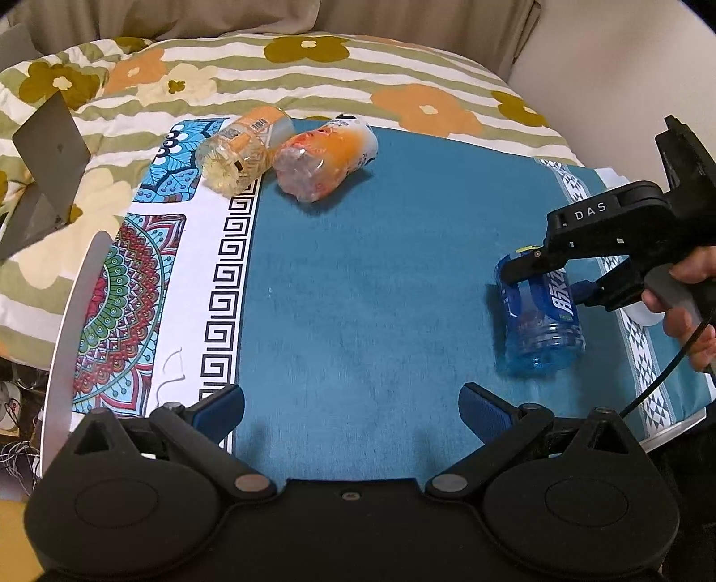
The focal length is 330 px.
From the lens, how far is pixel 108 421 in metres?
0.075

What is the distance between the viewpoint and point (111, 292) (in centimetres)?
21.5

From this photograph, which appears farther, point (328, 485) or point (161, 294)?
point (161, 294)

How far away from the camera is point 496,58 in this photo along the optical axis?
106.5 centimetres

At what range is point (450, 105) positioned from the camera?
2.492 feet

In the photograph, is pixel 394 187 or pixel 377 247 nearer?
pixel 377 247

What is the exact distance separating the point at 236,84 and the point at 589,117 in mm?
1113

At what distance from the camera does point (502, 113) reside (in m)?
0.798

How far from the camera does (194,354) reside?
0.216 meters

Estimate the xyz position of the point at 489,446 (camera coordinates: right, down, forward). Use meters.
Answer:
(0.034, 0.034, 0.073)

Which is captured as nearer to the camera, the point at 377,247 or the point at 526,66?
the point at 377,247

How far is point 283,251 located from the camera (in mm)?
264

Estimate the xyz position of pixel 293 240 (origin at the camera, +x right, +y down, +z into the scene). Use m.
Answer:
(-0.048, -0.059, 0.271)

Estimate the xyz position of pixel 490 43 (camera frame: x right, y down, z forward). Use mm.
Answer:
(619, -1191, 1031)

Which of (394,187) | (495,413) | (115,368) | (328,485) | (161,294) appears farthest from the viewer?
(394,187)

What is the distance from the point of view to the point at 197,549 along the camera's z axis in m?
0.040

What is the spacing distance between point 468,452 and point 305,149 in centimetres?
25.9

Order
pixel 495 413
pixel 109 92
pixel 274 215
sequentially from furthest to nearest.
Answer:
pixel 109 92, pixel 274 215, pixel 495 413

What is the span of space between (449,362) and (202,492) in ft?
0.707

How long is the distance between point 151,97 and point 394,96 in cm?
65.5

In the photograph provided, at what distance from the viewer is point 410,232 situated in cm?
29.4

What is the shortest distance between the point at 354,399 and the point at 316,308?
73mm

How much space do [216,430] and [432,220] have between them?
264 mm
